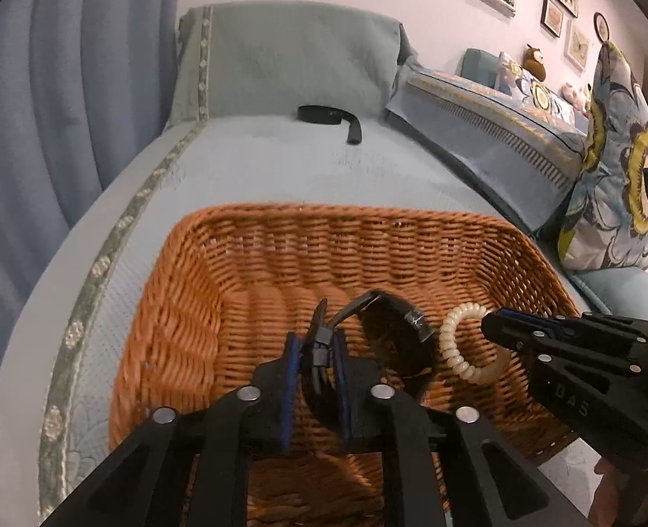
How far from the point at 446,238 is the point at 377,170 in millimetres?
268

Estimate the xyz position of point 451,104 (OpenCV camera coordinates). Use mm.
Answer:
(340, -422, 588)

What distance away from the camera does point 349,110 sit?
843 millimetres

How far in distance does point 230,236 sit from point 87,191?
47.5 cm

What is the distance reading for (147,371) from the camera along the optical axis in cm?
10.0

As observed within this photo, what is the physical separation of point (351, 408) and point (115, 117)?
0.71 meters

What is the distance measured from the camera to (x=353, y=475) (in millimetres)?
110

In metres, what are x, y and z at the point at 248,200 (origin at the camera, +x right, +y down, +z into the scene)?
(-0.094, -0.080, 0.333)

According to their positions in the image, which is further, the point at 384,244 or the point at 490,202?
the point at 490,202

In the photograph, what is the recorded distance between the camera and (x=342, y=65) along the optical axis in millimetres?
764

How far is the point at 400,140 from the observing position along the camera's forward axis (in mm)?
682

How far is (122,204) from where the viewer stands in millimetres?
322

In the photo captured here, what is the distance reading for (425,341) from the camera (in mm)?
111

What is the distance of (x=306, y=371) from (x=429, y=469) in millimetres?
70

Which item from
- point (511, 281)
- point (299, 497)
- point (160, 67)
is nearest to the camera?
point (299, 497)

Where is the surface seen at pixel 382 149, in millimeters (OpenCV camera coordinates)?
(126, -247, 556)

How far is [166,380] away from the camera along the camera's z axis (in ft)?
0.36

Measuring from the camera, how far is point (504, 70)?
739 mm

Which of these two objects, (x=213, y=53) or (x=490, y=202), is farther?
(x=213, y=53)

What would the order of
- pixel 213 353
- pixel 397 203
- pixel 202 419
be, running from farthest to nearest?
pixel 397 203, pixel 213 353, pixel 202 419

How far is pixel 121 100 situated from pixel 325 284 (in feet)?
2.14

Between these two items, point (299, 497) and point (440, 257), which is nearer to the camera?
point (299, 497)

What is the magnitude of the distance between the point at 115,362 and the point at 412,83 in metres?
1.01
